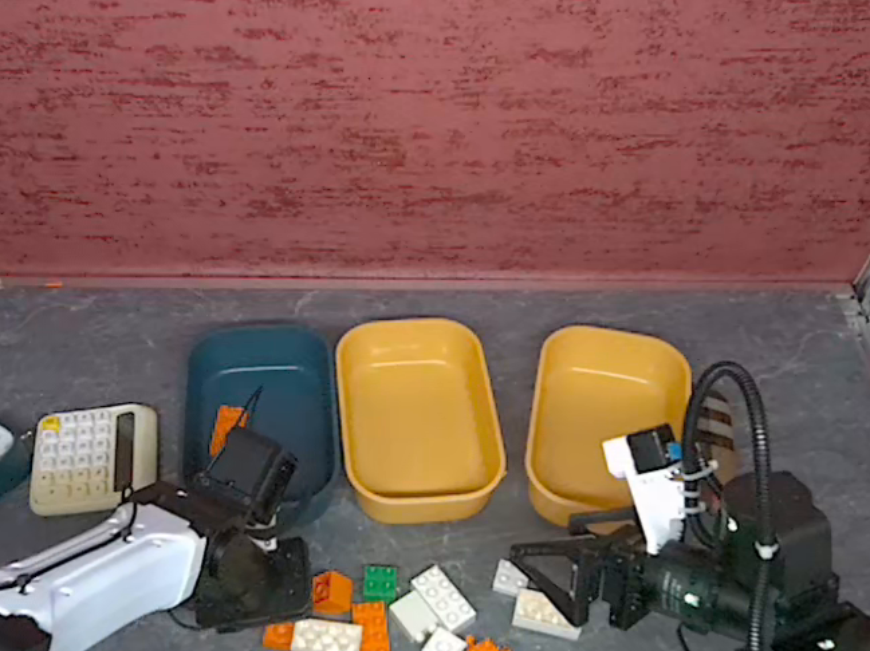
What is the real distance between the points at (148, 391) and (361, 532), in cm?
31.3
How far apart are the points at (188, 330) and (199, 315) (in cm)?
2.9
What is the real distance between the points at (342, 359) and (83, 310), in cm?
36.3
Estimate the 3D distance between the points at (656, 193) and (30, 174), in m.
0.75
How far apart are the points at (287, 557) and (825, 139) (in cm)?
78.6
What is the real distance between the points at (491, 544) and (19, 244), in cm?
70.9
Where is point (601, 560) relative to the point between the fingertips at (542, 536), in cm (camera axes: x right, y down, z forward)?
2.7, 0.3, -9.2
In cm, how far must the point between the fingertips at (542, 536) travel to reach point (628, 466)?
11.0
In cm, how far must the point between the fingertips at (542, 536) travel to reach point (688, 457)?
15.3
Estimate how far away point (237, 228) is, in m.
1.21
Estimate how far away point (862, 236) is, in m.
1.23
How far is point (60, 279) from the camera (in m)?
1.26
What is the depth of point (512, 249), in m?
1.25
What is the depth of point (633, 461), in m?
0.74
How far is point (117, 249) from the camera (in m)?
1.25
